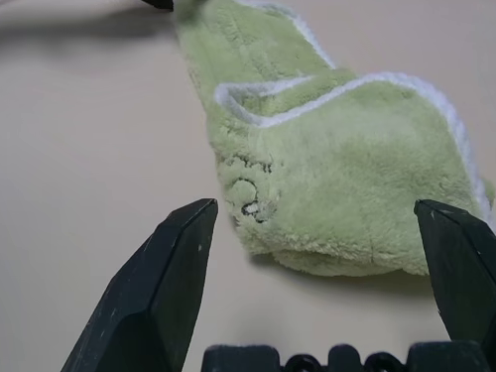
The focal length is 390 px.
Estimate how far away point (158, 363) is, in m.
0.084
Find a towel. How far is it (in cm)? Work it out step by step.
Pixel: (327, 151)
Endpoints: (216, 157), (440, 92)
Apparent size = sqrt((440 - 216)^2 + (157 - 92)^2) = 233 px
True size ≈ 12.4 cm
Distance = focal length * true size / apparent size = 390 * 12.4 / 233 = 20.8 cm
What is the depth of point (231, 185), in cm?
21.4
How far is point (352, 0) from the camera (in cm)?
44.4
